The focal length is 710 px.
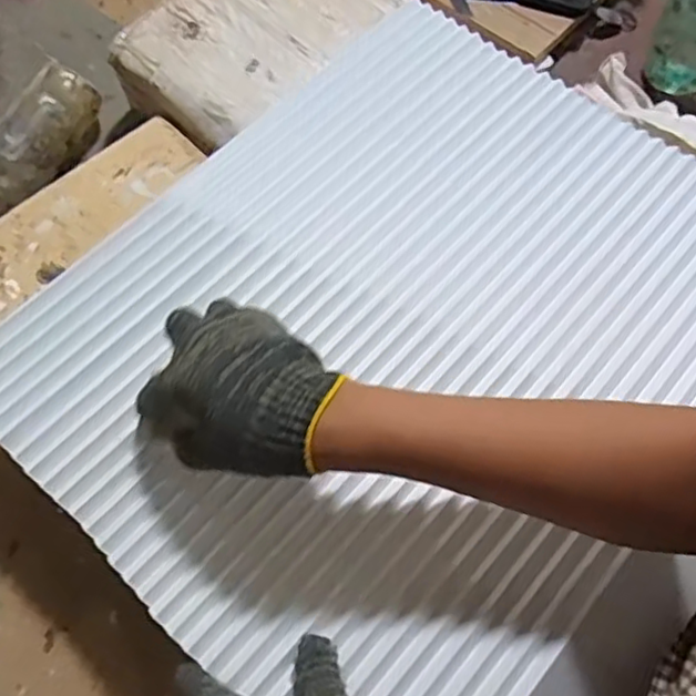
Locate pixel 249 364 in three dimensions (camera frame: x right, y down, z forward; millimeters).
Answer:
(-57, 10, 426)

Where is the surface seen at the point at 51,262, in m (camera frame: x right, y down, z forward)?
(-0.256, -0.074, 0.633)

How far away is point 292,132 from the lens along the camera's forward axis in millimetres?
648

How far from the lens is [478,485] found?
410 mm

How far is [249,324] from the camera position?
1.492 ft

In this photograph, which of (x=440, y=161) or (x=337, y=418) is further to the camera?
(x=440, y=161)

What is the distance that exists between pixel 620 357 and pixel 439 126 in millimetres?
266

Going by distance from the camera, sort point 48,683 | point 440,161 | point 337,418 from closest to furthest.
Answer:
point 337,418, point 48,683, point 440,161

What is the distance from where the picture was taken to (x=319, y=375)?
1.388 feet

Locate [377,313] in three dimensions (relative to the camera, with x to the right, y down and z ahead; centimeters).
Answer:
(2.5, -2.8, 56.9)

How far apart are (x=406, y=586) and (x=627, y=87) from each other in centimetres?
55.8

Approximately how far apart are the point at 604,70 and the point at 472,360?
0.427 m

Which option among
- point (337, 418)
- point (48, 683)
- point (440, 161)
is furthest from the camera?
point (440, 161)

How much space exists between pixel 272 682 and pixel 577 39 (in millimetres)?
734

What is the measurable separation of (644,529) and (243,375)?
247 millimetres

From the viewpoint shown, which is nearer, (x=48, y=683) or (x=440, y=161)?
(x=48, y=683)

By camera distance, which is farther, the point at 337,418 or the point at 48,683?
the point at 48,683

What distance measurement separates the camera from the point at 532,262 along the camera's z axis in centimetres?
58.8

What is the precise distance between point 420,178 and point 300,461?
1.064 ft

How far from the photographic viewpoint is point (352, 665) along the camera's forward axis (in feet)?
1.446

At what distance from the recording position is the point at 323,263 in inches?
23.52

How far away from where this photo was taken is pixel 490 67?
0.680m

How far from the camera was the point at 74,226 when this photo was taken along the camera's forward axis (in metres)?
0.649
